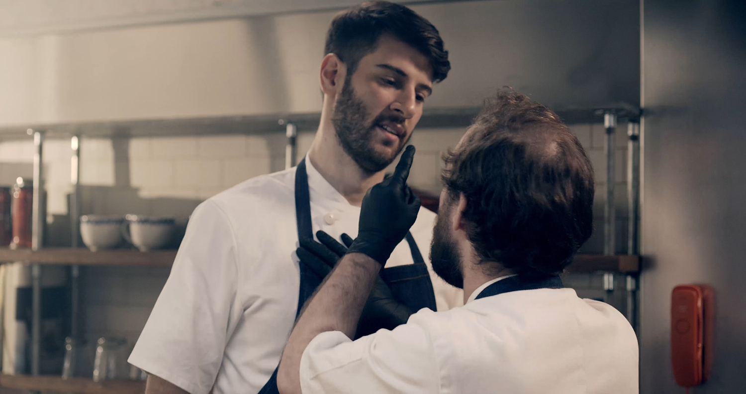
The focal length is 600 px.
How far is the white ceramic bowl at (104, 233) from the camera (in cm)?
243.0
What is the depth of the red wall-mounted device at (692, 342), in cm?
178.8
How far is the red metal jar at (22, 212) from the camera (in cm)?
256.2
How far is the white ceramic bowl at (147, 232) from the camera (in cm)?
235.5
